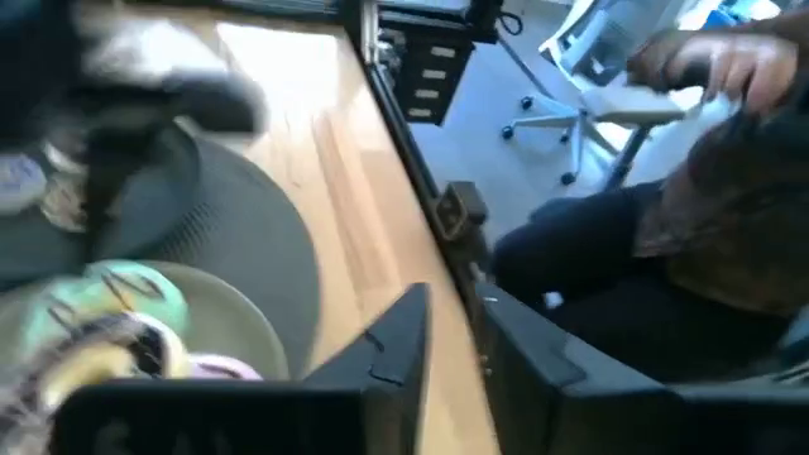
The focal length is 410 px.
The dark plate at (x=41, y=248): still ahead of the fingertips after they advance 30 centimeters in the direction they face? No.
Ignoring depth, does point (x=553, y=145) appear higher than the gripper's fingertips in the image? Yes.
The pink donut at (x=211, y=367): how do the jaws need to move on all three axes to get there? 13.0 centimeters to the left / 10.6 centimeters down / 10.7 centimeters forward.
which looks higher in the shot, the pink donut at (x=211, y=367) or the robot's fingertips The robot's fingertips.
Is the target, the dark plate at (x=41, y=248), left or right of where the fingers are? Left.
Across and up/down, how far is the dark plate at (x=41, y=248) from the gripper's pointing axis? 27.1 centimeters to the left / 5.4 centimeters down.
